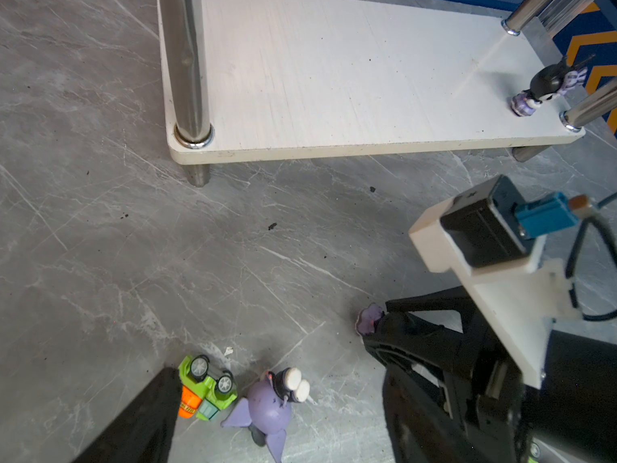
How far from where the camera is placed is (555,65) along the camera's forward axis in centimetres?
30.5

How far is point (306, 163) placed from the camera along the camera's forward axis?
0.314 meters

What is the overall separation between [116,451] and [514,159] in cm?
53.0

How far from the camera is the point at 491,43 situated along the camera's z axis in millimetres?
393

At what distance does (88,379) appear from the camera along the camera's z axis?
0.617 ft

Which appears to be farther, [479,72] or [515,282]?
[479,72]

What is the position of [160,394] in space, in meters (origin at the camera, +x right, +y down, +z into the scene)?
(-0.044, 0.045, 0.077)

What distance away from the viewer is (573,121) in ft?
1.217

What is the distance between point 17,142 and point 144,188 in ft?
0.386

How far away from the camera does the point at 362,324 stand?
250mm

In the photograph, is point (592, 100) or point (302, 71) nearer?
point (302, 71)

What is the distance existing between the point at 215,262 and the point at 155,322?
0.067 meters

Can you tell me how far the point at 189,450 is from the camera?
0.644 ft

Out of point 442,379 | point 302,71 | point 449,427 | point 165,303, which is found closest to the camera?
point 449,427

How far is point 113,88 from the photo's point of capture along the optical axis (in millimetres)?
268

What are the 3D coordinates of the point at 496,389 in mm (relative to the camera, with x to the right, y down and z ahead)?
(92, 73, 147)

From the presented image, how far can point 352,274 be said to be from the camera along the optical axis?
28.6 cm

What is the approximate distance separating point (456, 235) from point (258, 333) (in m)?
0.173

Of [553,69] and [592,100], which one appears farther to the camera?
[592,100]

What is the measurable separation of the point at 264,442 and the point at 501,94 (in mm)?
434

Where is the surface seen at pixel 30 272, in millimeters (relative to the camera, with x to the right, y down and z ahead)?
(-223, 31, 195)

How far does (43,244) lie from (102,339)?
0.297ft

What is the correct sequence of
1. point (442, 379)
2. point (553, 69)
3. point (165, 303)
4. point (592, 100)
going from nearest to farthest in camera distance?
point (442, 379) → point (165, 303) → point (553, 69) → point (592, 100)
